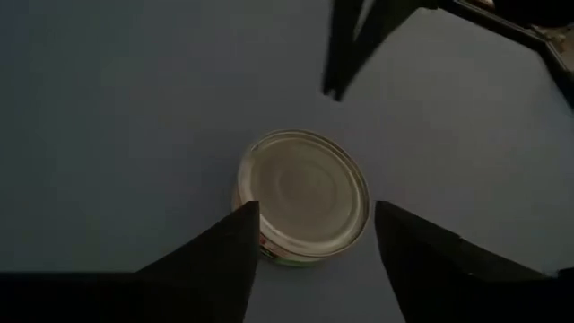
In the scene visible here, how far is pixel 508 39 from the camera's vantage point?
1.699 ft

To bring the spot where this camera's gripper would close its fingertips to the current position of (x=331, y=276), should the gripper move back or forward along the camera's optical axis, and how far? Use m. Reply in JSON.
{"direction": "forward", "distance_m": 0.078}

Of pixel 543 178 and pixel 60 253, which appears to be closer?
pixel 60 253

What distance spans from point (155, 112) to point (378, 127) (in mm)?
194

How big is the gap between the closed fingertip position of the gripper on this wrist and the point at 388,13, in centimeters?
9.7

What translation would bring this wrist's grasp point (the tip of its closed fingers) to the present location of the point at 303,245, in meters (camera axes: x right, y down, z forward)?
(-0.003, 0.025, 0.048)

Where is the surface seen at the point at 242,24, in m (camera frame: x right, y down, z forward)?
(-0.046, -0.138, 0.291)

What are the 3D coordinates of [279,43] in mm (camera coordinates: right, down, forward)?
(-10, -121, 295)

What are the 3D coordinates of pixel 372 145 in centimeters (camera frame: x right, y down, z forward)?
(7.5, -1.6, 26.2)

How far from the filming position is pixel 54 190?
0.161m

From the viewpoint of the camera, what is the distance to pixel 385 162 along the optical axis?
10.09 inches

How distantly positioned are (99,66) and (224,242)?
0.207 metres

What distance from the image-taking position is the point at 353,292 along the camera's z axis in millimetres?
186

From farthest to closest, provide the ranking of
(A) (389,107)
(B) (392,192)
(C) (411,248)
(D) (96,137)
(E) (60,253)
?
(A) (389,107) > (B) (392,192) > (D) (96,137) > (E) (60,253) > (C) (411,248)

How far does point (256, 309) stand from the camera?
0.163m

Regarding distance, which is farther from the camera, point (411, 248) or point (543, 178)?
point (543, 178)

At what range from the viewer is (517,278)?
0.172 feet

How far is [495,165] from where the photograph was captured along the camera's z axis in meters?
0.307

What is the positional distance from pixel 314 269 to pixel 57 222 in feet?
0.481

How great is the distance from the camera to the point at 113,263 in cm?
15.2

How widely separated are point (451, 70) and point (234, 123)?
0.317m

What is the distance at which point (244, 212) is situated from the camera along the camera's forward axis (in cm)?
9.4

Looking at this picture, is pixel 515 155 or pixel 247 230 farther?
pixel 515 155

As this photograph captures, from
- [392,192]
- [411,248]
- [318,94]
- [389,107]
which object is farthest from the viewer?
[389,107]

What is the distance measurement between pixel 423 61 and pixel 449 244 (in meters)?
0.365

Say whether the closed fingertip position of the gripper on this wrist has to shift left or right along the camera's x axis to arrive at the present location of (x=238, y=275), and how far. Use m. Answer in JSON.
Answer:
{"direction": "left", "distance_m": 0.024}

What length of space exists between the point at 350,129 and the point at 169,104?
0.496 feet
